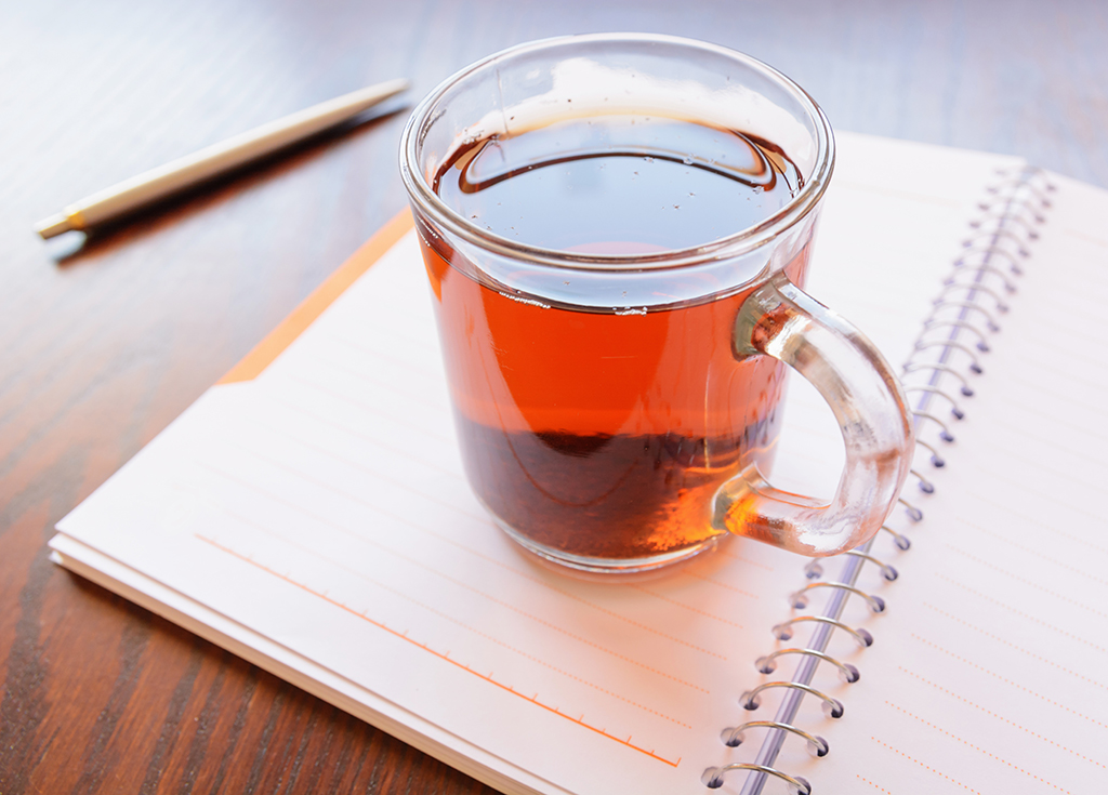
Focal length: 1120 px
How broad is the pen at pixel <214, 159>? 0.9 cm
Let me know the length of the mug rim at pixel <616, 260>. 6.9 cm
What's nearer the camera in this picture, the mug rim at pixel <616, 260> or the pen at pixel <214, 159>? the mug rim
